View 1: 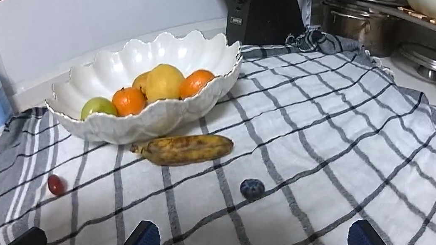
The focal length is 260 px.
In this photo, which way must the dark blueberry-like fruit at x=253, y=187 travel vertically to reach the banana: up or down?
up

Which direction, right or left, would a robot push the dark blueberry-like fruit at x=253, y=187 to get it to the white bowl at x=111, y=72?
left

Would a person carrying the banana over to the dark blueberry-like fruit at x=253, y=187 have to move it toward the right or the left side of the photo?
right

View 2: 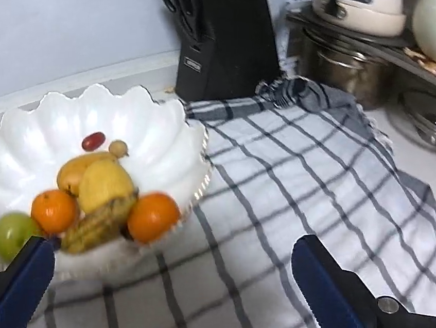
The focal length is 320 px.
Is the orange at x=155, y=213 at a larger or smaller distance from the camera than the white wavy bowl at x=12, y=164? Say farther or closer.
closer

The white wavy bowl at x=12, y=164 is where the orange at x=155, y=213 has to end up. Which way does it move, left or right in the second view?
left

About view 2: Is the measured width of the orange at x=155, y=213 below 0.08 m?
yes

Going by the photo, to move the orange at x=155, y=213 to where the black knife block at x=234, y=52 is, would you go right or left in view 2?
right

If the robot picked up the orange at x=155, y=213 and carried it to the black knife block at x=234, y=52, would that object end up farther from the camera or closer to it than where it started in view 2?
farther

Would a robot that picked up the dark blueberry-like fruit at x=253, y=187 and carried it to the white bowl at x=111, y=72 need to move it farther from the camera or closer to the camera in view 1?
farther

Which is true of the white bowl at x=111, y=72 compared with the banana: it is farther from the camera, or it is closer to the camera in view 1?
farther

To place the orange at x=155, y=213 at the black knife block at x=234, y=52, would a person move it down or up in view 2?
up

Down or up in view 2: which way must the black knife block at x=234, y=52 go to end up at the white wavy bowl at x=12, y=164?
down

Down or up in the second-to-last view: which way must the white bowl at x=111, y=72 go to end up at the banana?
down

